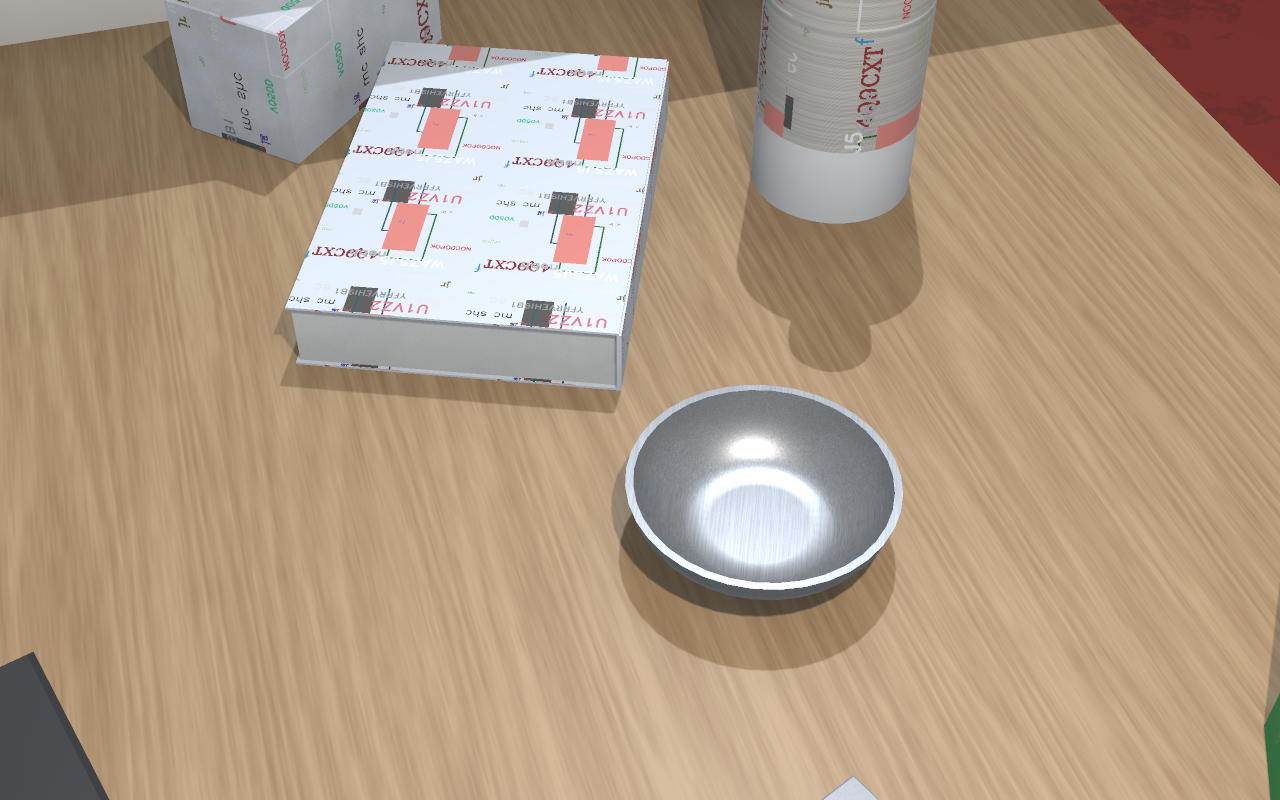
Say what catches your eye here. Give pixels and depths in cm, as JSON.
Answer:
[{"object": "book", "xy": [488, 218], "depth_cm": 70.2}]

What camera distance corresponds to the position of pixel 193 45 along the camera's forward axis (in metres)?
0.76

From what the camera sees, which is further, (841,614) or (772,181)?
(772,181)

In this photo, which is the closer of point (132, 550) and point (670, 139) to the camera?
point (132, 550)

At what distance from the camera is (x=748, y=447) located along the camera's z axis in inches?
25.08

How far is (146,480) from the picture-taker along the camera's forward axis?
634 mm

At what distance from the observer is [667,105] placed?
31.82 inches

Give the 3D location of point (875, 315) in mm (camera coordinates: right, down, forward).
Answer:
(103, -37, 707)

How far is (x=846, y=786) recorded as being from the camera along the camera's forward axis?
50.7 centimetres

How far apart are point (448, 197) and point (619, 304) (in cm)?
10.4

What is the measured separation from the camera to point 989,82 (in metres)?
0.84

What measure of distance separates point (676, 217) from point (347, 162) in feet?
0.50

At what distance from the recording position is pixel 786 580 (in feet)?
1.95

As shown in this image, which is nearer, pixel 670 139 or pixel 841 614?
pixel 841 614

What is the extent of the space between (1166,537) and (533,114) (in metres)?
0.34

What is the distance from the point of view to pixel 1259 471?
64.2 cm

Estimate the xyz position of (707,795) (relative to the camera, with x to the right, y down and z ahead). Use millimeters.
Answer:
(22, 131, 535)

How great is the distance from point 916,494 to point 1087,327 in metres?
0.13
